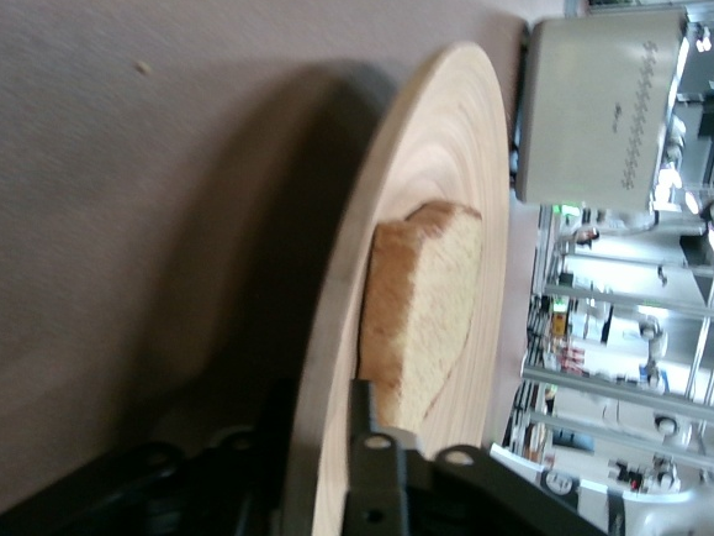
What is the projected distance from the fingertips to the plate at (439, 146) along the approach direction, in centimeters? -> That'd be 8.2 centimeters.
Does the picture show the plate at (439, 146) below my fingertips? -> No.
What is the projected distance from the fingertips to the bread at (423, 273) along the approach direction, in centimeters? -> That'd be 3.4 centimeters.
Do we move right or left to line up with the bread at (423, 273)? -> Right, as far as I can tell.
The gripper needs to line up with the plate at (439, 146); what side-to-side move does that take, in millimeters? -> Roughly 54 millimeters to the right for the plate at (439, 146).
